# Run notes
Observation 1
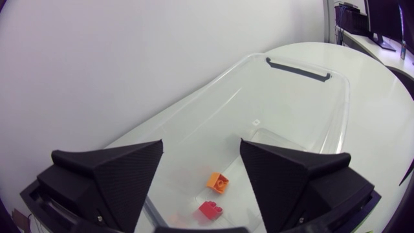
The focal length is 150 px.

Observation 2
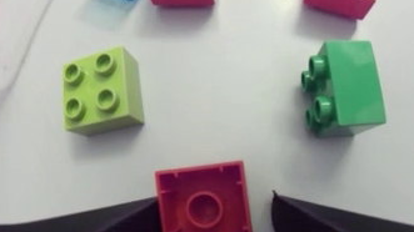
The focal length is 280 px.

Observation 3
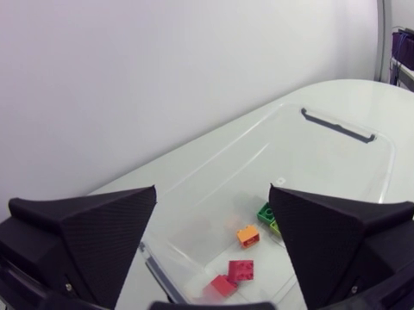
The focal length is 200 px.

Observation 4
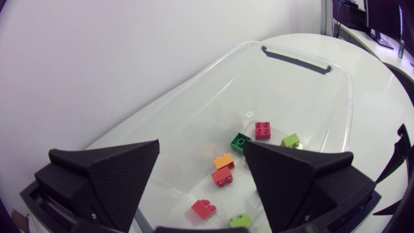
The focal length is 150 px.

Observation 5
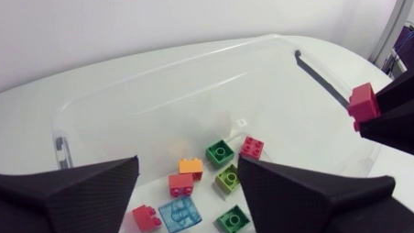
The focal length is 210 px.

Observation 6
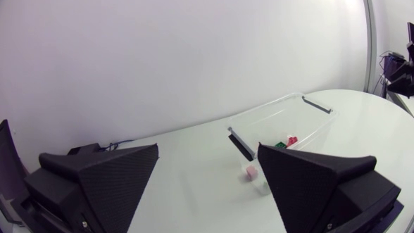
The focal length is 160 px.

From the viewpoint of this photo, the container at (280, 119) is 0.48 m away.
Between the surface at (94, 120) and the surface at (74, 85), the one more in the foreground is the surface at (74, 85).
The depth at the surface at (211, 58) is 0.64 m.
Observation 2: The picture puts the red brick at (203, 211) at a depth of 0.10 m.
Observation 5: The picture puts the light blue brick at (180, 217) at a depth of 0.19 m.
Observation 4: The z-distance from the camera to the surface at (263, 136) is 0.27 m.
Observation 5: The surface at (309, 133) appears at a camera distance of 0.27 m.
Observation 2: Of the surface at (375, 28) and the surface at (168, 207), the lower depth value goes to the surface at (168, 207).
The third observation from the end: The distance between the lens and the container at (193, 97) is 0.19 m.
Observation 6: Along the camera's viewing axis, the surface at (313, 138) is 0.29 m out.
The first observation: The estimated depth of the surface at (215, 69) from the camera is 0.56 m.
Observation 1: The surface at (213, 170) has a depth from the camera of 0.26 m.
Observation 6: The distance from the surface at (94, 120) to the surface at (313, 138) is 0.88 m.
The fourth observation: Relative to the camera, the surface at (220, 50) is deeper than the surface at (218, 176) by 0.32 m.
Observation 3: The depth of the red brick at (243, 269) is 0.24 m.
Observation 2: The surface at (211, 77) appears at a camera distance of 0.13 m.
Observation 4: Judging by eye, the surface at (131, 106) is 0.47 m from the camera.
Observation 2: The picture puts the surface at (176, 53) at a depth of 0.13 m.
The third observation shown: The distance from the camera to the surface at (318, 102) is 0.56 m.
